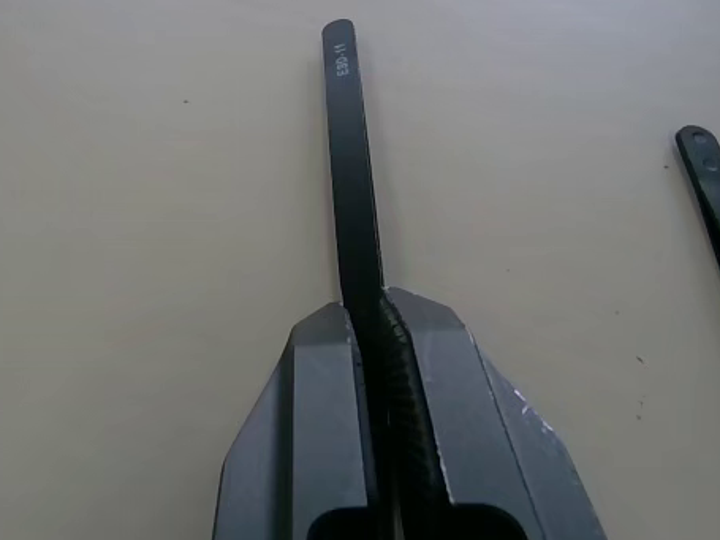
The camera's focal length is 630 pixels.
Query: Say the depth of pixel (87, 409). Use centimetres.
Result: 8.9 centimetres
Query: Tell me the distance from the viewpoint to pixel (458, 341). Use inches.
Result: 3.1 inches
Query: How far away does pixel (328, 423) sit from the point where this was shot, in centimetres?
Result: 6.7 centimetres
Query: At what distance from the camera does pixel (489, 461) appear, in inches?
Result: 2.5 inches
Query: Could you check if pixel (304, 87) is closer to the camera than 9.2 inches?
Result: yes
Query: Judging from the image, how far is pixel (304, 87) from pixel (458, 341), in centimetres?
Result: 8.2 centimetres
